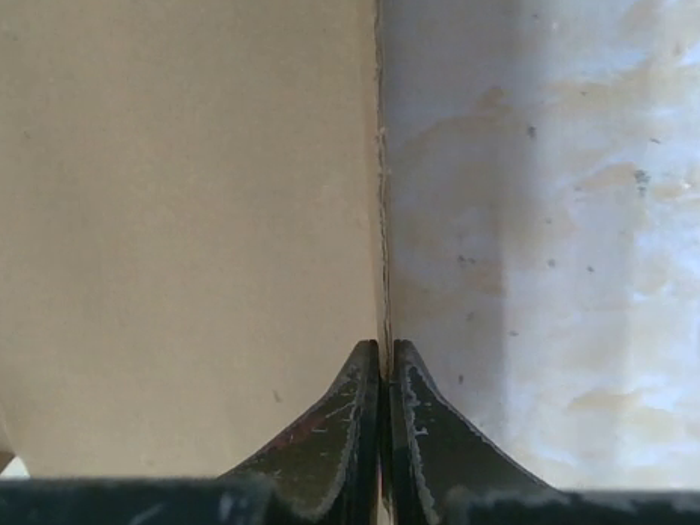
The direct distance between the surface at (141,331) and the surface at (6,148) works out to 7.2 centimeters.
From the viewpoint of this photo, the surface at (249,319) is 21.4 centimeters away.
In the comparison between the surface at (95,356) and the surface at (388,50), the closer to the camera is the surface at (388,50).
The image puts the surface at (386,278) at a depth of 19.3 centimeters.
